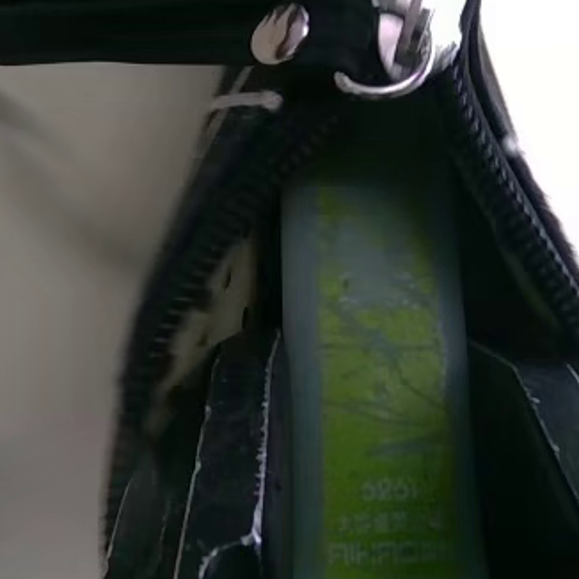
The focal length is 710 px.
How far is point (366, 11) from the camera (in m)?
0.068
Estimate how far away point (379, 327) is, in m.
0.079
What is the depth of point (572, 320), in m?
0.073
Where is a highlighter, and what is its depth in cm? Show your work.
Pixel: (379, 398)
Edges: (291, 398), (467, 393)
Span in the image = √((467 − 291)² + (398 − 393)²) = 176 px
Real span ≈ 1.9 cm
Depth = focal length × real span ÷ span in the image = 710 × 1.9 ÷ 176 = 7.7 cm
